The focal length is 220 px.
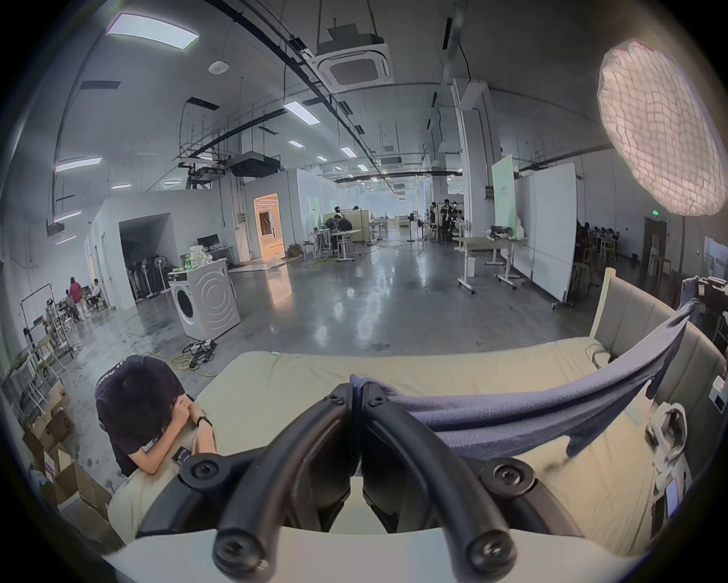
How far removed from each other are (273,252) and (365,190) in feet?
12.193

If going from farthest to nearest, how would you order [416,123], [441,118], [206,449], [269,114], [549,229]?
[416,123] → [441,118] → [269,114] → [549,229] → [206,449]

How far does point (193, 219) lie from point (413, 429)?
761.8cm

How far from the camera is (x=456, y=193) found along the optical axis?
6020mm

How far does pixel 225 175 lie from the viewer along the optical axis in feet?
17.945

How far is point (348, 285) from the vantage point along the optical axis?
358.6cm

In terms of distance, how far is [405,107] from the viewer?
472.9cm

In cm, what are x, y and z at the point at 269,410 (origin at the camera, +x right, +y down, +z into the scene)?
(-34.4, 42.9, 65.8)

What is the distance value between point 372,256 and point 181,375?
15.829 ft

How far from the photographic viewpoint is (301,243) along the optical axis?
6.613 m

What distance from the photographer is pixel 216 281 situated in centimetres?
207.6

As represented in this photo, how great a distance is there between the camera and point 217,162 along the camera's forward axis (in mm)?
4785

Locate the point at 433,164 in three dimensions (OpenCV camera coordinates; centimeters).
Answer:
(221.2, -409.5, 589.6)

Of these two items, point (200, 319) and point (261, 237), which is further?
point (261, 237)

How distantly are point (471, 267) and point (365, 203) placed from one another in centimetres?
438.9

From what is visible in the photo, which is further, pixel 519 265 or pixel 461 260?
pixel 461 260

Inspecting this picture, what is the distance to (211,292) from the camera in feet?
6.569

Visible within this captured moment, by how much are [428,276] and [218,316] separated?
323.6 cm

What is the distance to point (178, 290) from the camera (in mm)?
1826

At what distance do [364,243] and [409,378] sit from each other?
20.061ft

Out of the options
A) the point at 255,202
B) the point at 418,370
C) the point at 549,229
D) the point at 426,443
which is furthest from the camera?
the point at 255,202

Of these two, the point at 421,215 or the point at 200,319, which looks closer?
the point at 200,319

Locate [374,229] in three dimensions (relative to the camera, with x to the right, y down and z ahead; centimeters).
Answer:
(31.5, -199.6, 658.3)
